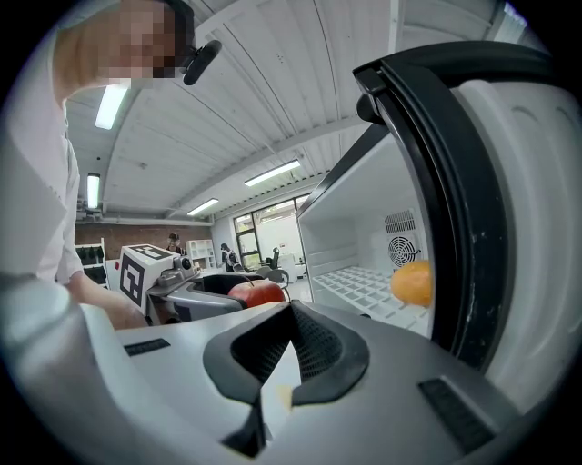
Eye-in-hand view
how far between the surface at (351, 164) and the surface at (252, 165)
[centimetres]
Best guess: 260.1 centimetres.
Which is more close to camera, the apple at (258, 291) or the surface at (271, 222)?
The apple at (258, 291).
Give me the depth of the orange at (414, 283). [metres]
It's about 0.132 metres away.
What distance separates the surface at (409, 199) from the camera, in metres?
Somewhere near 0.249 metres.
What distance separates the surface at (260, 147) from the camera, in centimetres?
The surface at (260, 147) sits about 216.1 centimetres away.
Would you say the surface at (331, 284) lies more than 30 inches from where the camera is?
No.
